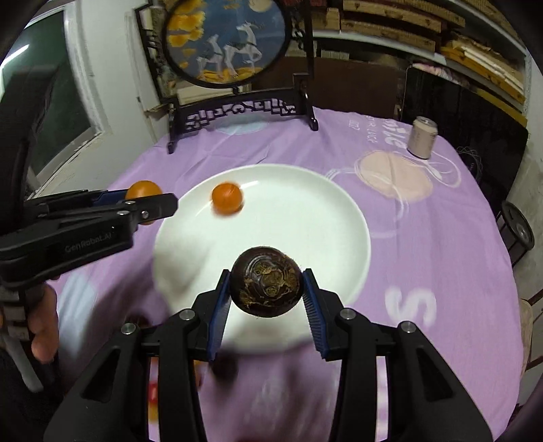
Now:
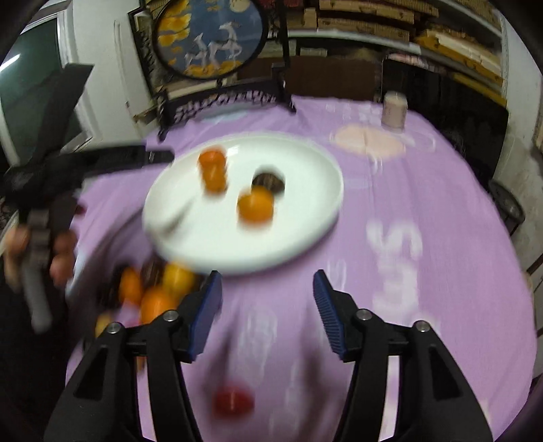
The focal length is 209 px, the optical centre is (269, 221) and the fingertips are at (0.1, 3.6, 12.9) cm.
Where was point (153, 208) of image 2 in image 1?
[163, 253]
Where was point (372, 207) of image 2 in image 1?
[395, 263]
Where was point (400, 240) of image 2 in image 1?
[416, 306]
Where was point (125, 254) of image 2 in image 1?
[137, 308]
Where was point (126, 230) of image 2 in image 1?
[136, 280]
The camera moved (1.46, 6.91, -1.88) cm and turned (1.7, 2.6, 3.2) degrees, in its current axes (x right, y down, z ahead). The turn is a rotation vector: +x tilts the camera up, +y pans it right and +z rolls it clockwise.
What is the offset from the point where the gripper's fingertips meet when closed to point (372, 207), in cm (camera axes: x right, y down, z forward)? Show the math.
Same point in image 1: (395, 263)
Lens distortion: too large to triangulate
Estimated depth ≈ 24.6 cm
Right of the camera ≈ 13.3 cm
Down from the camera ≈ -1.8 cm
From the fingertips = (right, down, depth) - fingertips = (13.3, -1.8, 24.6) - (0.1, 3.6, 12.9) = (13.2, -5.4, 11.7) cm
Between the fingers? no
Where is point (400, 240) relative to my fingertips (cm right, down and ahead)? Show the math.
Same point in image 1: (416, 306)
Lens distortion: too large to triangulate
Estimated depth ≈ 20.5 cm
Right of the camera ≈ 15.2 cm
Down from the camera ≈ 2.2 cm
From the fingertips = (right, down, depth) - fingertips = (15.2, 2.2, 20.5) - (0.1, 3.6, 12.9) = (15.1, -1.4, 7.6) cm
Between the fingers? no
